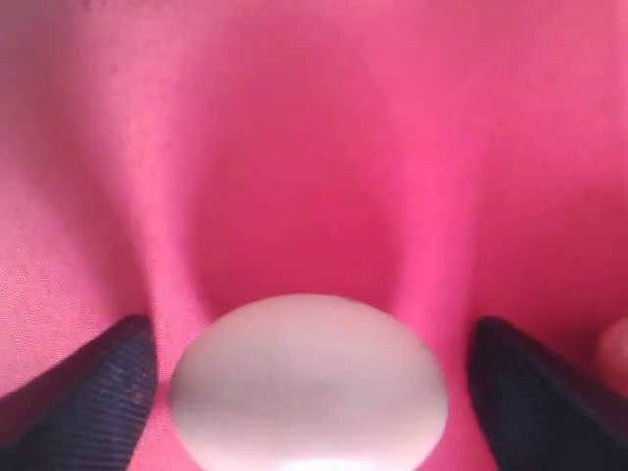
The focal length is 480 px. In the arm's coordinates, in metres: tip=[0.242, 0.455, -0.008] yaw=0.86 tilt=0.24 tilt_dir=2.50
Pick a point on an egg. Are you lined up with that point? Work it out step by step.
Egg: pixel (309, 384)
Spot straight below the gripper: (318, 351)
Error right in the image ≈ -0.002 m
Error up in the image ≈ 0.007 m, after correcting for the viewing angle (in raw pixels, the point is below the landing spot)
Image right, in the arm's axes = (cos(yaw), sin(yaw)) = (cos(0.86), sin(0.86)) = (0.652, 0.758)
Image up, in the arm's axes = (-sin(yaw), cos(yaw)) = (-0.758, 0.652)
Move = error right * image right + error up * image up = -0.002 * (0.652, 0.758) + 0.007 * (-0.758, 0.652) = (-0.007, 0.003) m
Goal = tip + move = (0.242, 0.455) + (-0.007, 0.003) = (0.235, 0.458) m
Distance to move = sqrt((-0.007)^2 + 0.003^2) = 0.008 m
Lined up (within 0.02 m)? 0.008 < 0.02, so yes
